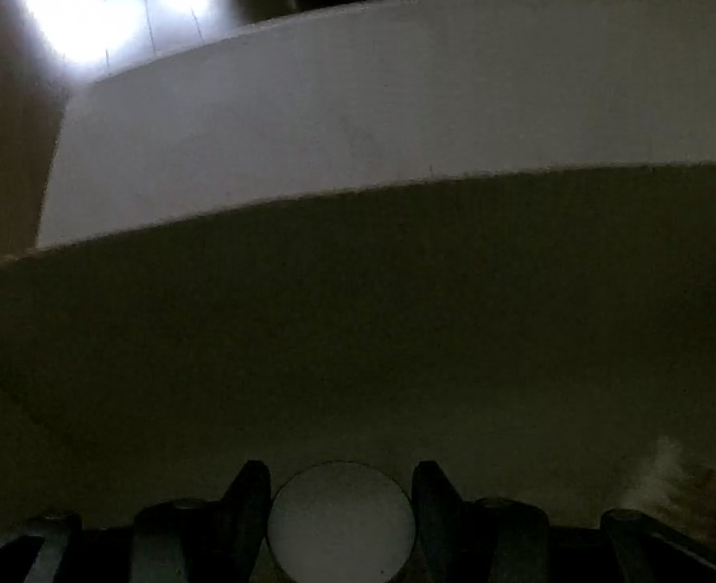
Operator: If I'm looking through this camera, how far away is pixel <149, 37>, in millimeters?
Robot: 1640 millimeters
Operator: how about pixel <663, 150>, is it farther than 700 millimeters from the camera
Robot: no
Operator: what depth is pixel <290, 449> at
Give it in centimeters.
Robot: 19 centimeters
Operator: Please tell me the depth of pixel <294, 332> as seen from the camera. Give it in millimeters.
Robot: 160 millimeters
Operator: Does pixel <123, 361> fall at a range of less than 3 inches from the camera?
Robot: no
